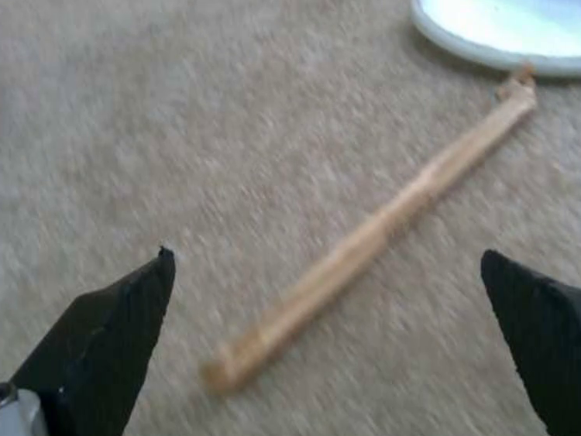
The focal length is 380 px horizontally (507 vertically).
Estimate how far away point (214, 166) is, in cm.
26.0
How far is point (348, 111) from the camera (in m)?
0.279
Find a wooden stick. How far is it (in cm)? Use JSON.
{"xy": [241, 358], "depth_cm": 16.2}
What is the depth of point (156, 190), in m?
0.254
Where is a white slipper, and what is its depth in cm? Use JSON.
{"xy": [571, 31], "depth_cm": 27.1}
